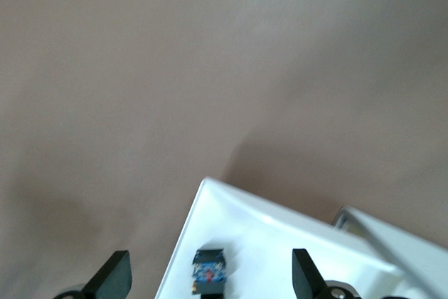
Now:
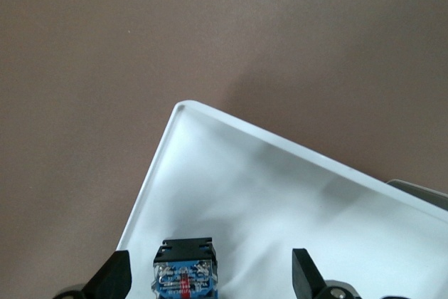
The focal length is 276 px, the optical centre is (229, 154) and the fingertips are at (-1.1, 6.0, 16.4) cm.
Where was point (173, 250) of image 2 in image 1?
[202, 256]
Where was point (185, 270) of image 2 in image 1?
[209, 267]
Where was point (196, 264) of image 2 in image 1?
[215, 263]
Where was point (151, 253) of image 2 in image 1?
[190, 256]
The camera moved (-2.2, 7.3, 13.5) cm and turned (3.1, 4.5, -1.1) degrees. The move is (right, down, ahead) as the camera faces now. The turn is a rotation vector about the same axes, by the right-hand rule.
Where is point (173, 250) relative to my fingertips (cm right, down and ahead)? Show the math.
Match in image 1: (202, 256)
Lens distortion: small
Without the rotation = (202, 256) rotated by (-3.1, -4.5, 1.1) degrees = (177, 274)
Parallax in y = 274 - 250 = 24 px
Pixels from centre = 274 - 154 = 120 px
Depth = (focal length × move down - pixels from centre × move ahead) / parallax = (276 × 7.3 - 120 × 13.5) / 24 = (2014.8 - 1620) / 24 = 394.8 / 24 = 16.4 cm
Right of the camera = (x - centre x) × depth / focal length = (173 - 229) × 16.4 / 276 = -3.3 cm
Down from the camera = (y - centre y) × depth / focal length = (250 - 154) × 16.4 / 276 = 5.7 cm
Offset = (right, down, depth) - fingertips = (-3.3, 5.7, 16.4) - (-1.1, 6.0, 16.4) = (-2.2, -0.3, 0.0) cm
Between the fingers? maybe
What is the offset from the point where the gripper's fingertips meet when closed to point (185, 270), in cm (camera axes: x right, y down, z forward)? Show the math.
Match in image 1: (209, 267)
Lens distortion: small
Without the rotation = (209, 267) rotated by (-3.1, -4.5, 1.1) degrees = (184, 285)
Parallax in y = 285 - 270 = 15 px
Pixels from centre = 285 - 154 = 131 px
Depth = (focal length × move down - pixels from centre × move ahead) / parallax = (276 × 7.3 - 131 × 13.5) / 15 = (2014.8 - 1768.5) / 15 = 246.3 / 15 = 16.4 cm
Right of the camera = (x - centre x) × depth / focal length = (185 - 229) × 16.4 / 276 = -2.6 cm
Down from the camera = (y - centre y) × depth / focal length = (270 - 154) × 16.4 / 276 = 6.9 cm
Offset = (right, down, depth) - fingertips = (-2.6, 6.9, 16.4) - (-1.1, 6.0, 16.4) = (-1.5, 0.9, 0.0) cm
Between the fingers? yes
